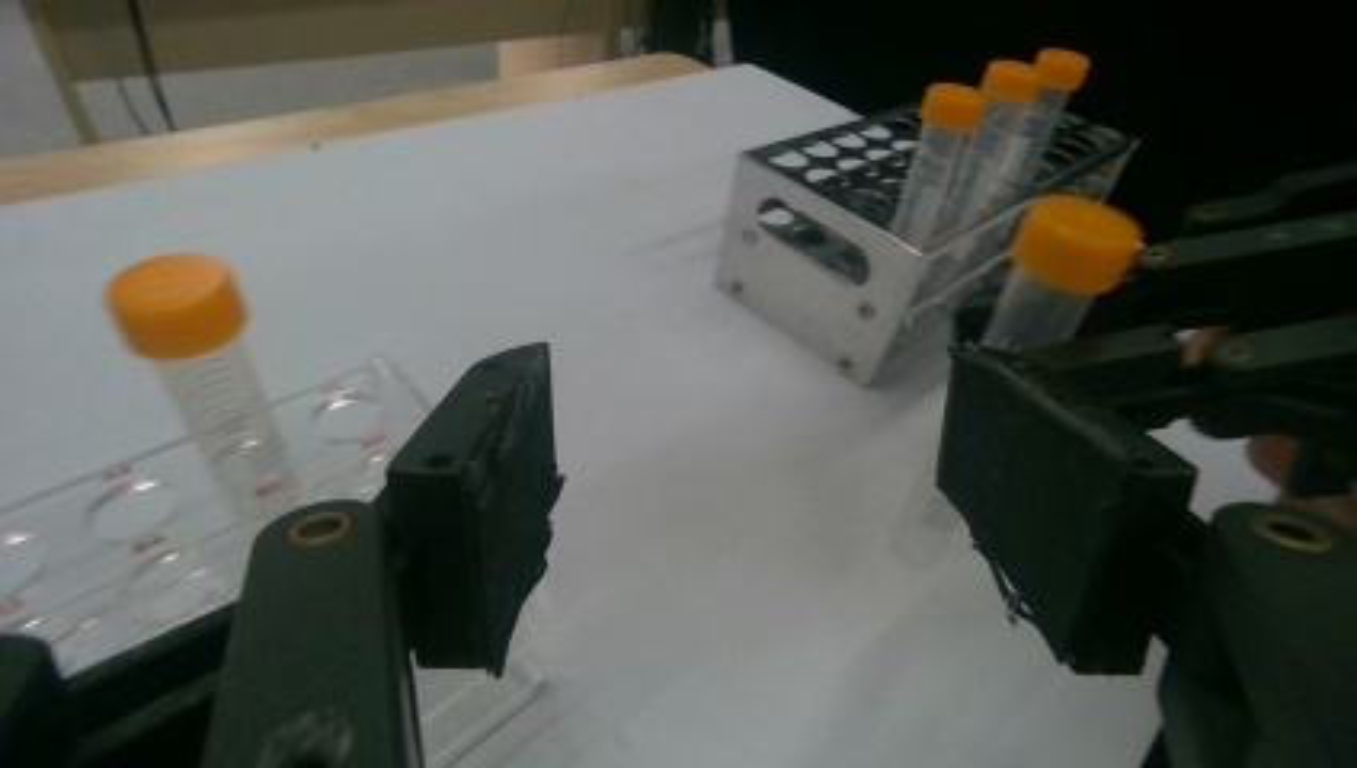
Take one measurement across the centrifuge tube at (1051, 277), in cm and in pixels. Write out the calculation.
True size ~ 1.7 cm
Edge pixels: (1011, 257), (1092, 297)
Size in the image = sqrt((1092 - 1011)**2 + (297 - 257)**2) = 90 px
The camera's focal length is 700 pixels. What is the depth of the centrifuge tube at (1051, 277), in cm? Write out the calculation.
Depth = focal length * true size / size in the image = 700 * 1.7 / 90 = 13.2 cm
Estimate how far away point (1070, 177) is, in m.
0.361
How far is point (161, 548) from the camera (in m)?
0.146
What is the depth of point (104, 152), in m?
0.429
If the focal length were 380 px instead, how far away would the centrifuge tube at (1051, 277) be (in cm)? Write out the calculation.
Depth = focal length * true size / size in the image = 380 * 1.7 / 90 = 7.2 cm
